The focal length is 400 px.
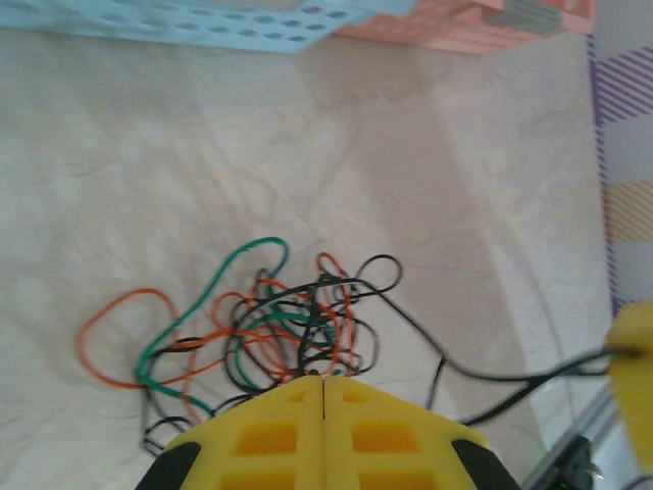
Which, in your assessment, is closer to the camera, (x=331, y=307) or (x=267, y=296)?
(x=267, y=296)

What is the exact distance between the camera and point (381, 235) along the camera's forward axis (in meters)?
0.27

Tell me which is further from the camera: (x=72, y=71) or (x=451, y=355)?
(x=451, y=355)

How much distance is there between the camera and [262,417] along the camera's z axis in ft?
0.23

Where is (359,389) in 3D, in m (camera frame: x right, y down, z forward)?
(0.008, 0.029, 0.081)

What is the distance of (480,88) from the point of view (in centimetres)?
35.1

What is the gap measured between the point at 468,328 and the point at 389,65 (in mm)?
217

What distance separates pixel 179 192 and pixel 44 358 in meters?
0.09

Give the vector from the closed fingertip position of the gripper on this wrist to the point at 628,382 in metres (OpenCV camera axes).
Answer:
(0.079, 0.000, 0.010)

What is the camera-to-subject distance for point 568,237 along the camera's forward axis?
1.517 ft

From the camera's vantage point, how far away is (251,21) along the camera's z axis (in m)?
0.17

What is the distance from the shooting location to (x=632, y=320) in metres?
0.11

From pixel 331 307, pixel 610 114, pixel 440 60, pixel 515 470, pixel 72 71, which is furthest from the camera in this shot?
pixel 610 114

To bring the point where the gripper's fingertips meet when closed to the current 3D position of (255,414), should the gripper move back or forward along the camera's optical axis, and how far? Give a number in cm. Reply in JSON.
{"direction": "back", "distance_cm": 2.1}

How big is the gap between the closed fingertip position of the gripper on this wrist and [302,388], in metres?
0.01

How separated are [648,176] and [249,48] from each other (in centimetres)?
59.7

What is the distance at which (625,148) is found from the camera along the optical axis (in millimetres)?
560

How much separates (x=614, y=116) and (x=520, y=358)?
407 millimetres

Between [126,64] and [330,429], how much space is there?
0.18 m

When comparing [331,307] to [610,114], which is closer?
[331,307]

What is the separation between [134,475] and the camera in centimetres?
17.5

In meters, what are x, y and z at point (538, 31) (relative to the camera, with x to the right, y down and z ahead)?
(0.143, -0.142, 0.261)

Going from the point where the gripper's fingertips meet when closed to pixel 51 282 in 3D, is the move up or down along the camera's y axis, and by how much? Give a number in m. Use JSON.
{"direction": "up", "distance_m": 0.021}

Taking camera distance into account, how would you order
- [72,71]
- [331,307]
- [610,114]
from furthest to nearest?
[610,114] → [331,307] → [72,71]

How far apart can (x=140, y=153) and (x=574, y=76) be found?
20.63 inches

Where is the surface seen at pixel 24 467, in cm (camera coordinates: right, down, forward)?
(-11.3, 8.4, 15.2)

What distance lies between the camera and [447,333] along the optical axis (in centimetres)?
31.6
